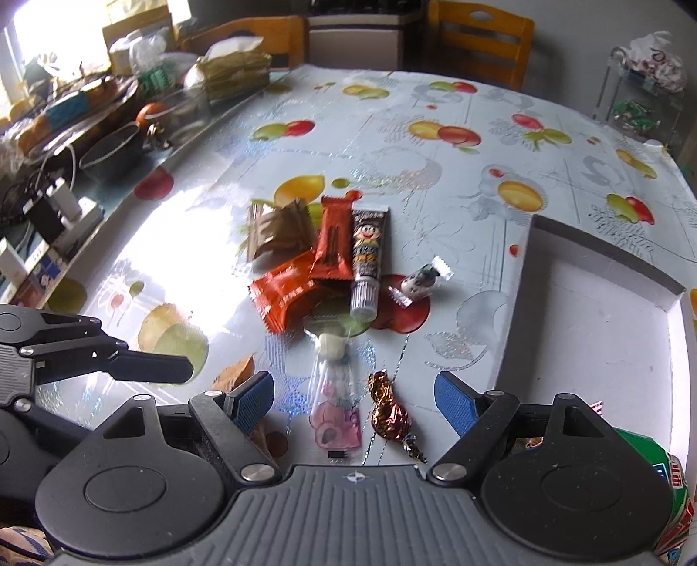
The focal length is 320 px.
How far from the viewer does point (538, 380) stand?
0.666 feet

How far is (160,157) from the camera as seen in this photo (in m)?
0.431

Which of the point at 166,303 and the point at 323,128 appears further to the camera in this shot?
the point at 323,128

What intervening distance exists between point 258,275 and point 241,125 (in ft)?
1.063

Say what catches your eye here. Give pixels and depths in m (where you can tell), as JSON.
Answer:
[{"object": "orange packet", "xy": [288, 294], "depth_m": 0.237}, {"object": "white box", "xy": [601, 348], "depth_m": 0.209}, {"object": "green packet", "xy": [654, 470]}, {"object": "brown foil candy", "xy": [390, 418], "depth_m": 0.189}, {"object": "brown packet", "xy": [279, 231], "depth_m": 0.269}, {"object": "red bar", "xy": [333, 244], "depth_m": 0.265}]

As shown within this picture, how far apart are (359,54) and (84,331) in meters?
1.231

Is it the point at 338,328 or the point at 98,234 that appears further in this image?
the point at 98,234

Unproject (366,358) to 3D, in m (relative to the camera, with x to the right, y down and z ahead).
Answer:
(0.008, 0.042, 0.228)

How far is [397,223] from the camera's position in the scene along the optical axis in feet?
0.988

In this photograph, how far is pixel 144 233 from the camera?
0.321 metres

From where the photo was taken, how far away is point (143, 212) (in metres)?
0.336

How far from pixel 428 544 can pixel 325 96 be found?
23.76 inches

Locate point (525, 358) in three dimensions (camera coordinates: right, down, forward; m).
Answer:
(0.125, 0.044, 0.213)

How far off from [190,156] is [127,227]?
0.144m

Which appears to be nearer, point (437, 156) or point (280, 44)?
point (437, 156)

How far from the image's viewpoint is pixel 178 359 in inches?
6.90

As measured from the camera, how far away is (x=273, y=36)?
1.880 feet

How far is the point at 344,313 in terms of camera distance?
247 millimetres
